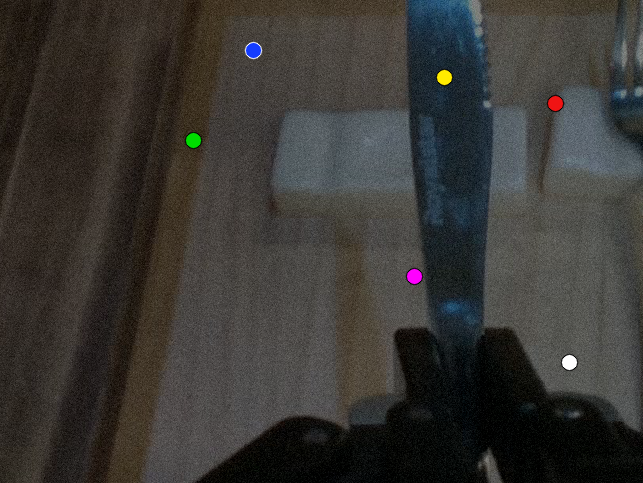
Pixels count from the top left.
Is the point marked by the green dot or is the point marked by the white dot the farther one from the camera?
The point marked by the green dot.
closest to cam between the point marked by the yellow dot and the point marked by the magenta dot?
The point marked by the yellow dot.
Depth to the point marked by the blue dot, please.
17.8 inches.
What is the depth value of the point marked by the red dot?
15.7 inches.
